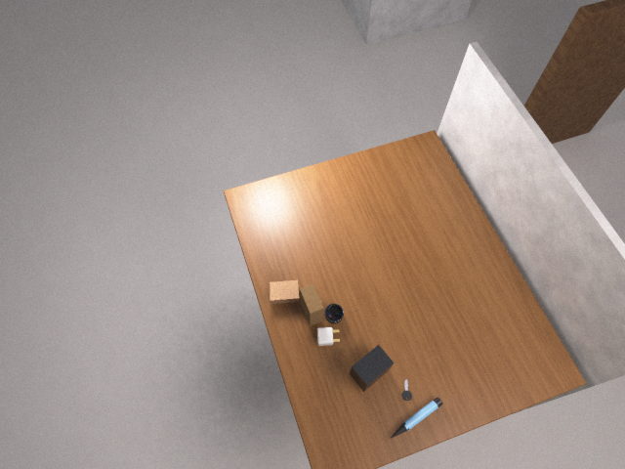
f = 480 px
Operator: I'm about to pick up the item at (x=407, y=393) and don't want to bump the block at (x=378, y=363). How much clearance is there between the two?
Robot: about 4 cm
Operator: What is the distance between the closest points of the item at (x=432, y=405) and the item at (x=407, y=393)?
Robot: about 3 cm
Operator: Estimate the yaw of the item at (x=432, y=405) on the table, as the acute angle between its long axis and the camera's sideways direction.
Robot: about 34 degrees
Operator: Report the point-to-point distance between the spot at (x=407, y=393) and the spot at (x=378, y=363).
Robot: about 11 cm
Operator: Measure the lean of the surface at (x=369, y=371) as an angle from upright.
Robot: about 90 degrees
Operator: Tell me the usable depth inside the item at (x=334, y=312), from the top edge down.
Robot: about 2 cm
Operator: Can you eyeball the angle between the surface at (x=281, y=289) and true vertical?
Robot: about 66 degrees
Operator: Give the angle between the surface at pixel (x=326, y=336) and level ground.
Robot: about 1 degree
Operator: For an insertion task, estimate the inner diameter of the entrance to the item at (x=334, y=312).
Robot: about 4 cm
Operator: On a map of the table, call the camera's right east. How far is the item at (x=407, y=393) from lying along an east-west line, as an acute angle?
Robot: about 86 degrees
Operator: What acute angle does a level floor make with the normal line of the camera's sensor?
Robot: about 62 degrees
